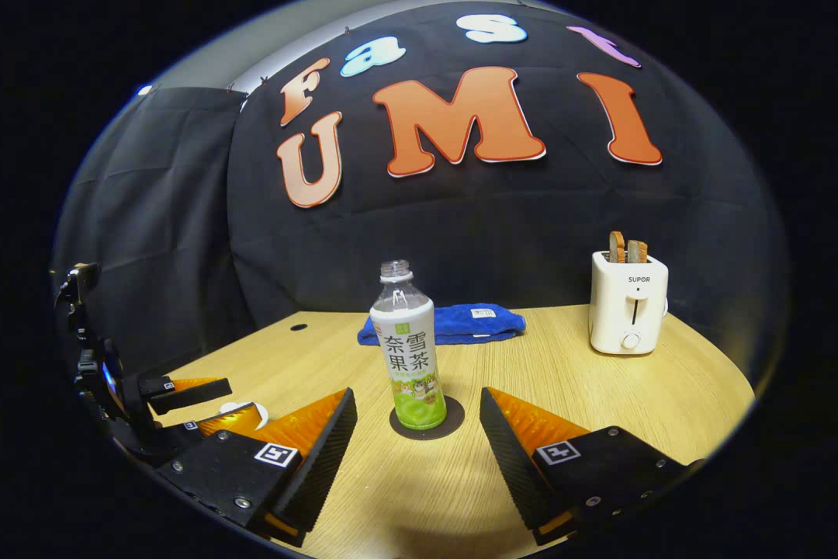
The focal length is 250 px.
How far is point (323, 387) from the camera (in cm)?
35.9
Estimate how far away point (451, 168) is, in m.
0.478
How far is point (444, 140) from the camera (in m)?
0.456
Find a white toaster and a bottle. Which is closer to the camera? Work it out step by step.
White toaster: pixel (628, 299), depth ≈ 24.9 cm
Bottle: pixel (413, 357), depth ≈ 21.6 cm
Compare the depths: 21.6 < 24.9
Closer to the camera: bottle
